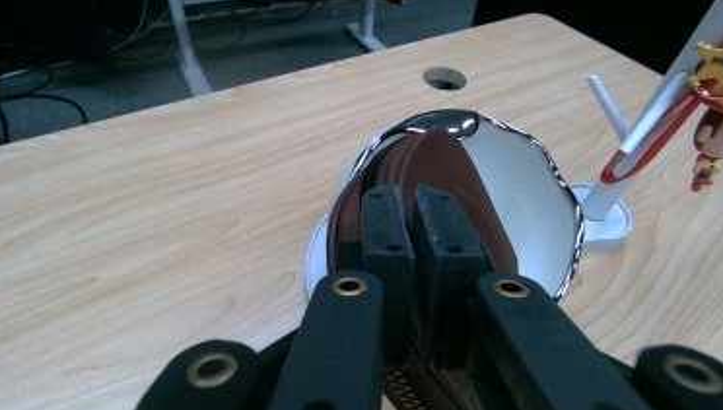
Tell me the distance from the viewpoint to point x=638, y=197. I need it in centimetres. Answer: 36.3 cm.
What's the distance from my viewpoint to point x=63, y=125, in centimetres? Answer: 142.4 cm.
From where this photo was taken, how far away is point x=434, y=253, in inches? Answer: 3.1 in.
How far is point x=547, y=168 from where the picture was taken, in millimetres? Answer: 240 mm.
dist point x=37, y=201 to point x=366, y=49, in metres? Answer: 1.768 m.
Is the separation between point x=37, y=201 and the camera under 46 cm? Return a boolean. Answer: True
